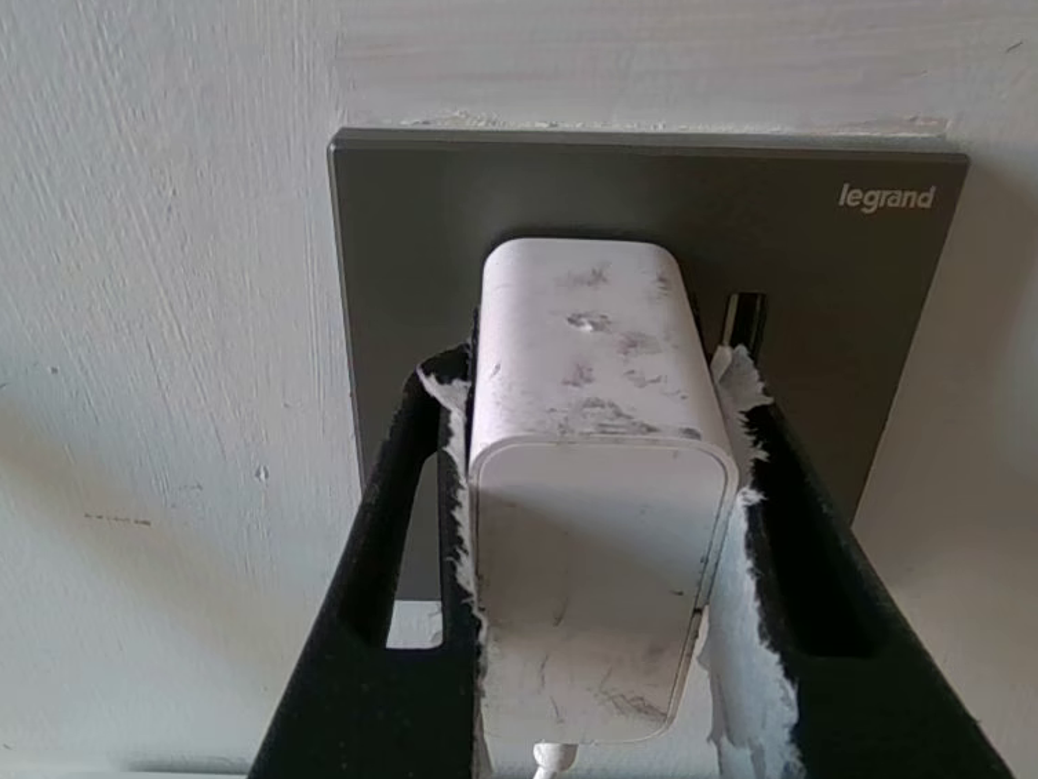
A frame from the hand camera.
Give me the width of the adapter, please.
3.0 centimeters
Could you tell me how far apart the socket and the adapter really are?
About 7.0 centimeters, straight-line.
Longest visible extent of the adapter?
Around 7.2 centimeters, longest side.
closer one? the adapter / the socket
The adapter sits closer.
